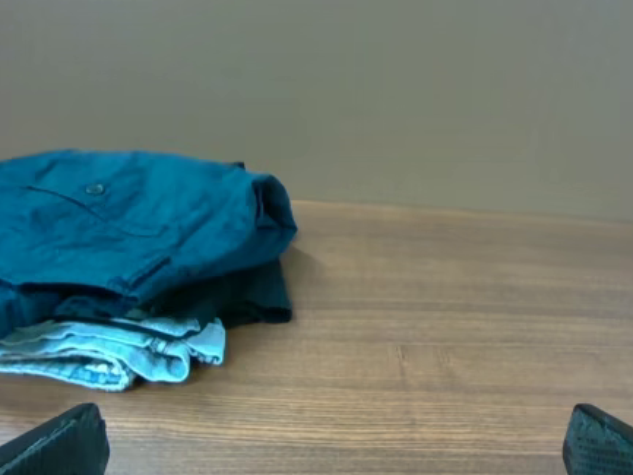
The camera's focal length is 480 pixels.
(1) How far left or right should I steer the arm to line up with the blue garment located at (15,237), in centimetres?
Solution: left 21.0
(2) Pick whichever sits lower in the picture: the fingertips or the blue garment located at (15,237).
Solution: the fingertips
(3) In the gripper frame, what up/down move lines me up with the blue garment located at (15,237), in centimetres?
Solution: down 4.9
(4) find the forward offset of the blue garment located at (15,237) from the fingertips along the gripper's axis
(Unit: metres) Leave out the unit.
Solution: 0.208
